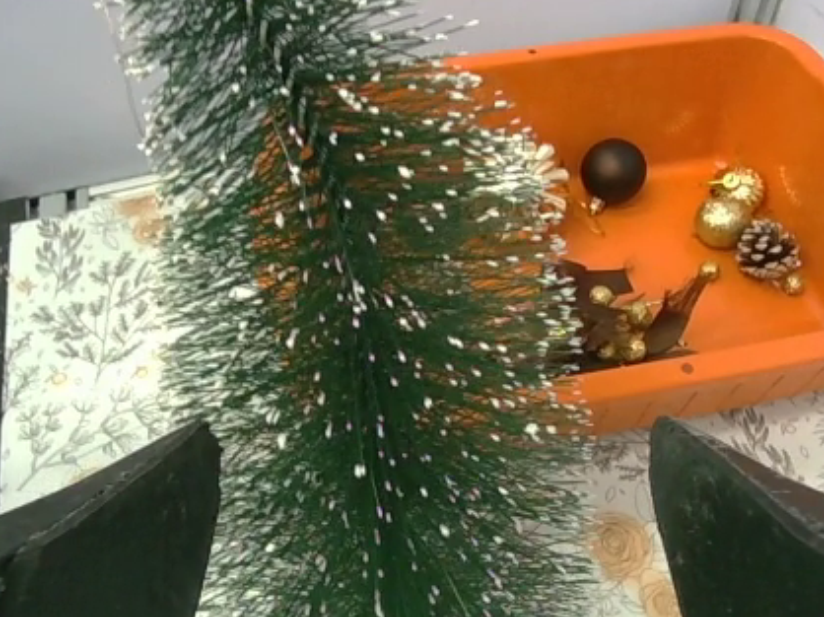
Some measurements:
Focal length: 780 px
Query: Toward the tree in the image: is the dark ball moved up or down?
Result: down
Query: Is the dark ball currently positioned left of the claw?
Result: Nope
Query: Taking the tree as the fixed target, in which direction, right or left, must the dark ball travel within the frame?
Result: left
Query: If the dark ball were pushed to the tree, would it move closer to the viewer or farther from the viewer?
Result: closer
